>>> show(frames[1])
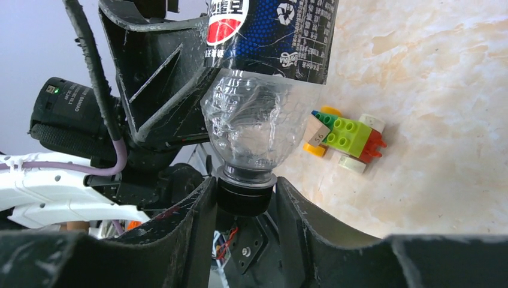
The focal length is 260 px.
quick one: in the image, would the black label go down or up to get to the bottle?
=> down
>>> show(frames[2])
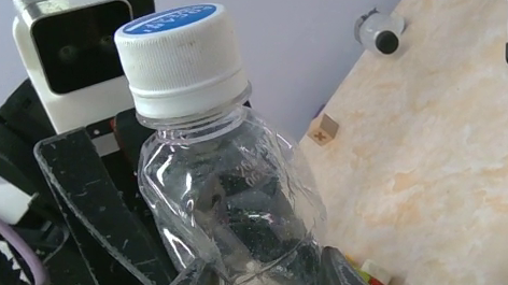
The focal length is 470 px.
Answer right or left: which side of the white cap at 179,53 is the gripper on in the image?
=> right
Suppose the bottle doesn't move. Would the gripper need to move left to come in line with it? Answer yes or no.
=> yes
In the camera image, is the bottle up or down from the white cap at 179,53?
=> down
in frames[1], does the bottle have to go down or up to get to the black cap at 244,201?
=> down
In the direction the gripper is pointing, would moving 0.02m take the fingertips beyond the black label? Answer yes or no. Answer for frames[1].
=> yes
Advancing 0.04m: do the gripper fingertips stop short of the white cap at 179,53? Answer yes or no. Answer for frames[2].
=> no
